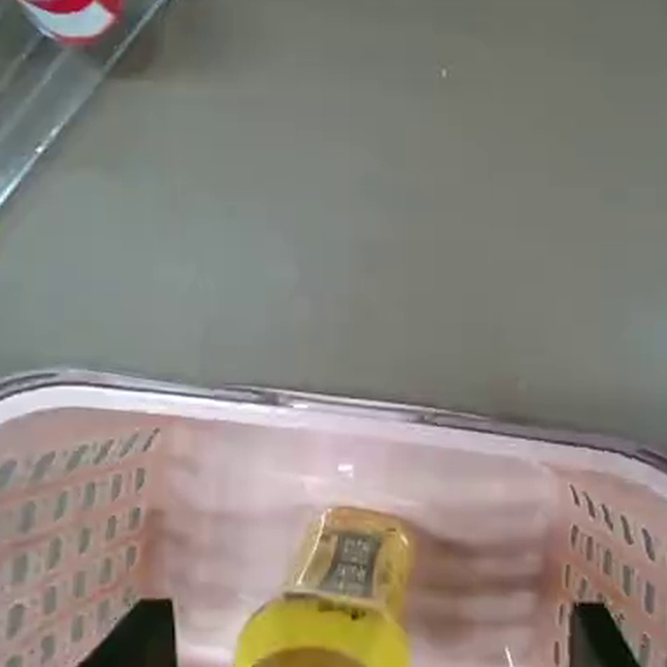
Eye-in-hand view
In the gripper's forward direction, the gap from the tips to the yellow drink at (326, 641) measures 6.0 cm.
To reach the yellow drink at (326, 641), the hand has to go left.
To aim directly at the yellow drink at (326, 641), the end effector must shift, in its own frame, down.
